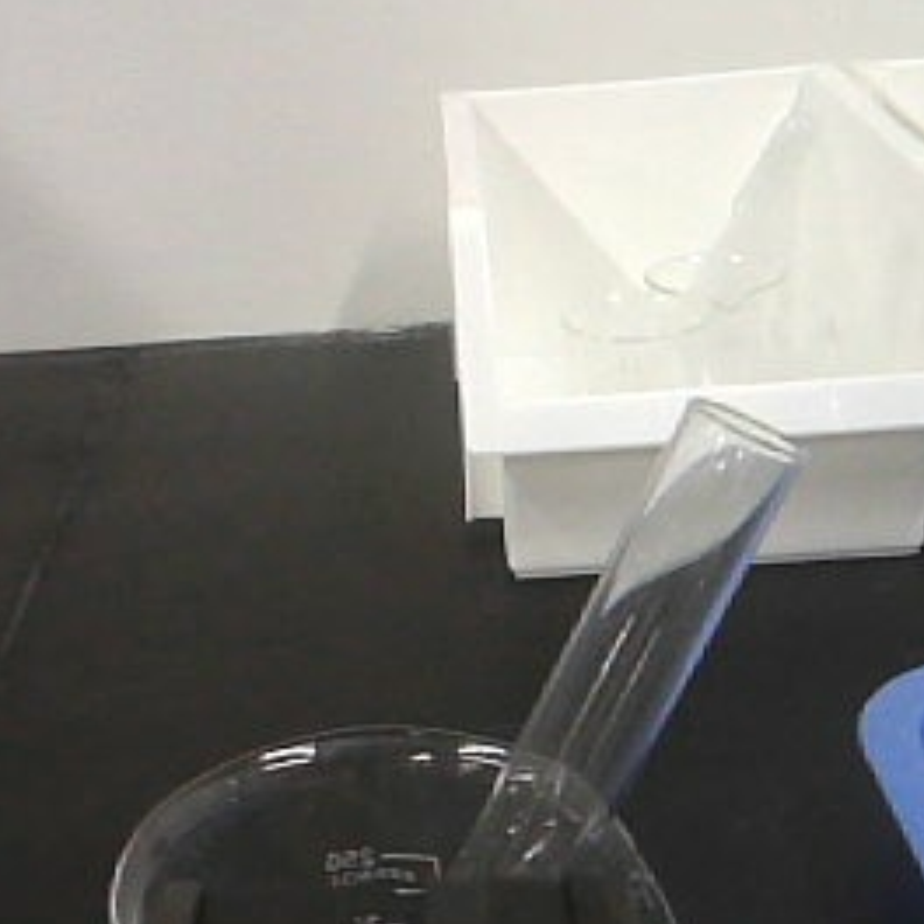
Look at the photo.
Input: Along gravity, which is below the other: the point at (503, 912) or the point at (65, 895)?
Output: The point at (65, 895)
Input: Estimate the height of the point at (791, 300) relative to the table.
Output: About 0.046 m
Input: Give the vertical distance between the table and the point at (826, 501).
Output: About 0.022 m
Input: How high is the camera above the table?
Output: About 0.251 m
